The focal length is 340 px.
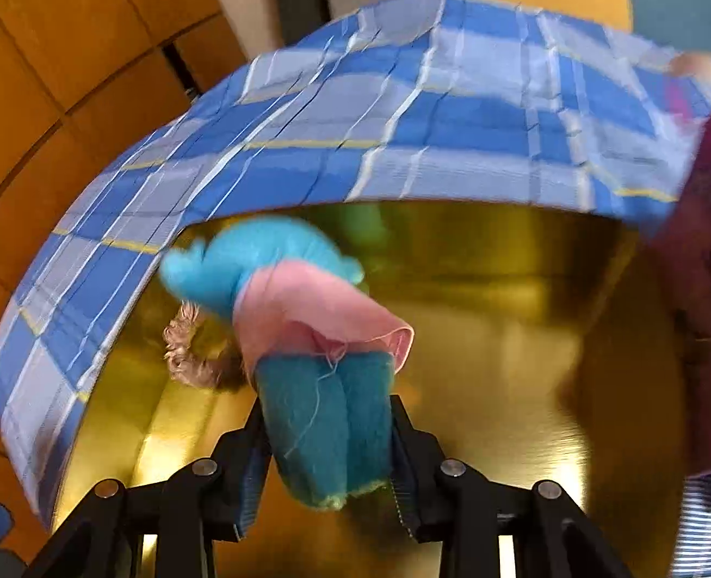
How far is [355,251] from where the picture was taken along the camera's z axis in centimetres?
19.7

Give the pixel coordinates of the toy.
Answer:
(324,441)

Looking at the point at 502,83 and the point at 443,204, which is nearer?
the point at 443,204

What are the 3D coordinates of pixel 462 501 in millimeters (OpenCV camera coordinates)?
(25, 46, 61)

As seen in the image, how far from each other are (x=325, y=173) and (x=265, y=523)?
0.262 metres

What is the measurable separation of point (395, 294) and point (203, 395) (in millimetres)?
133

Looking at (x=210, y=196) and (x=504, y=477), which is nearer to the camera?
(x=504, y=477)

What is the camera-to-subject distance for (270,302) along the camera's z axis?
0.377 ft

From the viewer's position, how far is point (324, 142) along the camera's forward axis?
308mm

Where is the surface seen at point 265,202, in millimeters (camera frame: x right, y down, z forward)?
(-77, -76, 277)

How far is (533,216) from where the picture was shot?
0.147 m

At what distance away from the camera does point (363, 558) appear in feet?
0.378

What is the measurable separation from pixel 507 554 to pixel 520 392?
7.9cm

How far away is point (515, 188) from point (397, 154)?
0.338ft

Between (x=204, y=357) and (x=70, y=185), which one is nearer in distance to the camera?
(x=204, y=357)

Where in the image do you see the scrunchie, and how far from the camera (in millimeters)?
[188, 354], 185 millimeters

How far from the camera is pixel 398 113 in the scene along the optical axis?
31.2cm

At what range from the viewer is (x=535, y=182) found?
0.713 ft

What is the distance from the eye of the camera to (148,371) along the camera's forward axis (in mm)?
184
